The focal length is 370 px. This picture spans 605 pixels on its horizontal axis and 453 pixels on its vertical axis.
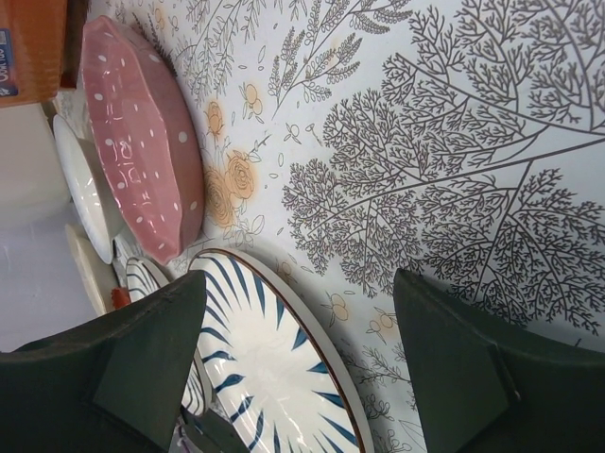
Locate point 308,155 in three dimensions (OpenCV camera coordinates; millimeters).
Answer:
(3, -35, 171)

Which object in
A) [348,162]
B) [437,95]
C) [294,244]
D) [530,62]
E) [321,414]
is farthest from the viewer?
[321,414]

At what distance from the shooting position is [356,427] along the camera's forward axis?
6.93 inches

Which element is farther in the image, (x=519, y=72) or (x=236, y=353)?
(x=236, y=353)

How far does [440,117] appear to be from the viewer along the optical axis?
0.12m

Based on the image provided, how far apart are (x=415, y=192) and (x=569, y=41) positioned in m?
0.06

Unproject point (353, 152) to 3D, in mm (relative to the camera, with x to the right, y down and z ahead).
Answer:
(20, -32, 151)

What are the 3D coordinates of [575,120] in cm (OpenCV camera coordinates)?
(6.8, -2.8, 9.2)

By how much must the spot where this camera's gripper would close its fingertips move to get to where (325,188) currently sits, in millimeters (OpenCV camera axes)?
(12, -39, 21)

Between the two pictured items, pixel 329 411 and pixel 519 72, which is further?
pixel 329 411

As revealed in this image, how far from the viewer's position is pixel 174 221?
310 mm

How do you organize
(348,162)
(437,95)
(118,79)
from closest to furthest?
(437,95) < (348,162) < (118,79)

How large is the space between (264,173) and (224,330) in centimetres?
15.9

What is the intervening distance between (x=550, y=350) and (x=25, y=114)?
71.7 cm

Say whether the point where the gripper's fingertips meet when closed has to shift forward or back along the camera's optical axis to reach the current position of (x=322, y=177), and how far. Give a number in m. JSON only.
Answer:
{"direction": "forward", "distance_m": 0.020}

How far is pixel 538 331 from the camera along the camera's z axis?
0.379ft

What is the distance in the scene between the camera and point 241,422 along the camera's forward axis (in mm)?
335

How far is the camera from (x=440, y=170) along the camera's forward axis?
0.407ft

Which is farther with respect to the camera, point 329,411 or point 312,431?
point 312,431

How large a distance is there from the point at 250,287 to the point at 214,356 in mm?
136

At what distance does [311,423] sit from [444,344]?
0.576 ft

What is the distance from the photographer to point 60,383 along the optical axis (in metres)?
0.06

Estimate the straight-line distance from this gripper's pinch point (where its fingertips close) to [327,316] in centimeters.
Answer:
6.0

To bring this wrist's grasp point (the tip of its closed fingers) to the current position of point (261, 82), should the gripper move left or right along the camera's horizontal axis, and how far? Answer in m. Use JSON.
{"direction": "left", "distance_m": 0.019}

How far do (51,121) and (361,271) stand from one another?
0.64 metres

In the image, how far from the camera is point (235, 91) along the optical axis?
0.20 meters

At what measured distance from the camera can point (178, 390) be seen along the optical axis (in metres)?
0.12
